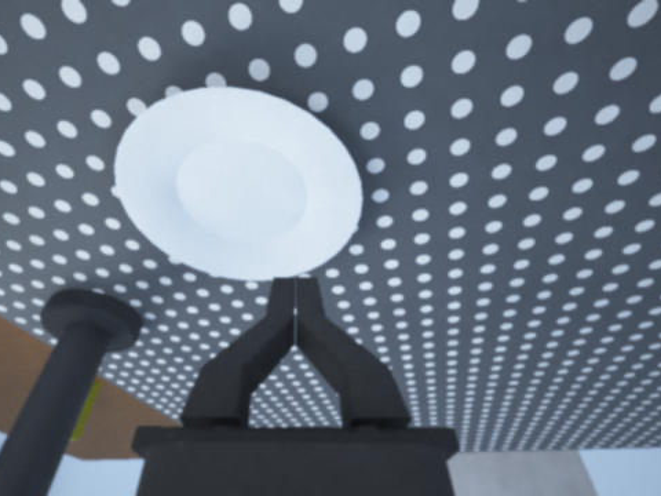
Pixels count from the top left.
1. Which is at a greater distance from the camera, the surface at (249, 274) or the plate @ (238, 183)?
The surface at (249, 274).
2. How far away from the viewer does the surface at (331, 4) sit? No need to be exact.
About 16 cm.
3. Of the surface at (565, 256) and the surface at (514, 458), which is a longer way from the camera?
The surface at (514, 458).
